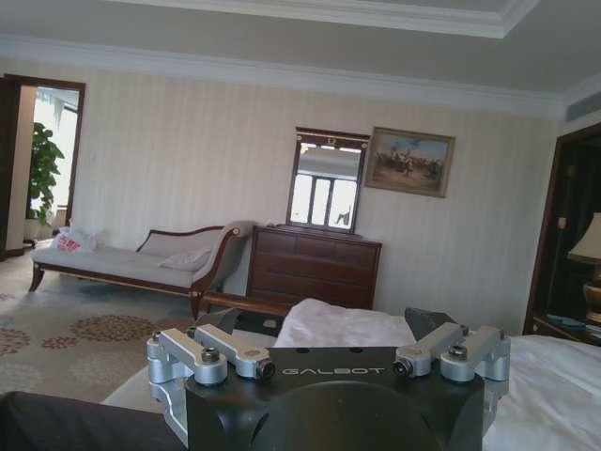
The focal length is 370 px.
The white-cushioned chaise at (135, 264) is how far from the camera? 3154 millimetres
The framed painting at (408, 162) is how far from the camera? 3569 millimetres
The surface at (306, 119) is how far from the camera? 3630 millimetres
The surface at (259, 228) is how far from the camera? 3267 millimetres
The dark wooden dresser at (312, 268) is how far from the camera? 3243 millimetres
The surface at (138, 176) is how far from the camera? 3752 millimetres
